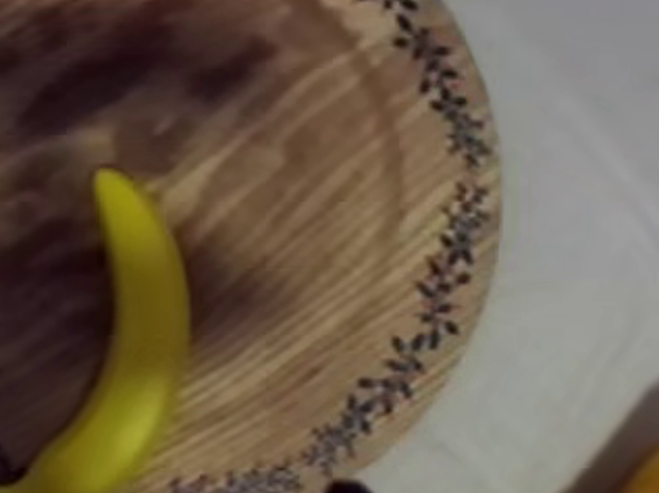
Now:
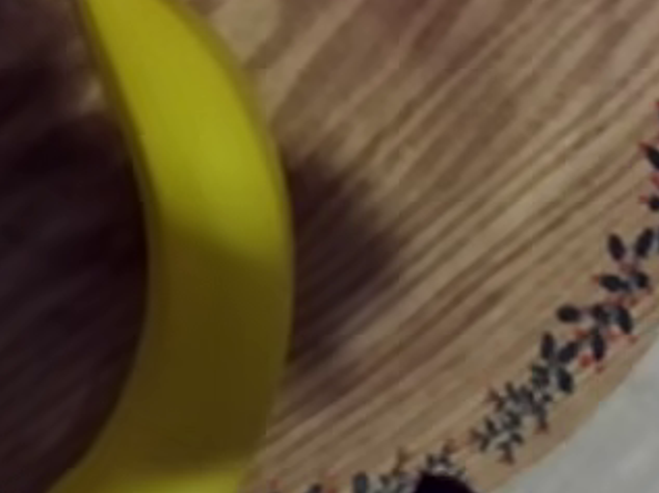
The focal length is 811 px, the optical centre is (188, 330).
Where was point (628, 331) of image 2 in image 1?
[409, 397]
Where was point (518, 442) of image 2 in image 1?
[334, 462]
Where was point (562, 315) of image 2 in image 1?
[361, 383]
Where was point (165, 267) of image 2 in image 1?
[121, 320]
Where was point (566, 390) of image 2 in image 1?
[366, 431]
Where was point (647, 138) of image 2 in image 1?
[419, 278]
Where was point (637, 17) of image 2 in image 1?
[412, 206]
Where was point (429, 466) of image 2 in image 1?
[275, 472]
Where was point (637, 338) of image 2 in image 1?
[416, 401]
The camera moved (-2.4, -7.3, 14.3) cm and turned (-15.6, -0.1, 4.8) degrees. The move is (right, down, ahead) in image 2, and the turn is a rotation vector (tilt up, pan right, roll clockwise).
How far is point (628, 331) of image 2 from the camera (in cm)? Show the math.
Same point in image 1: (409, 397)
Lens distortion: too large to triangulate
Depth ≈ 19.8 cm
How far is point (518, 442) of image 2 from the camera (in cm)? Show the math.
Same point in image 1: (334, 462)
Lens distortion: too large to triangulate
Depth ≈ 20.5 cm
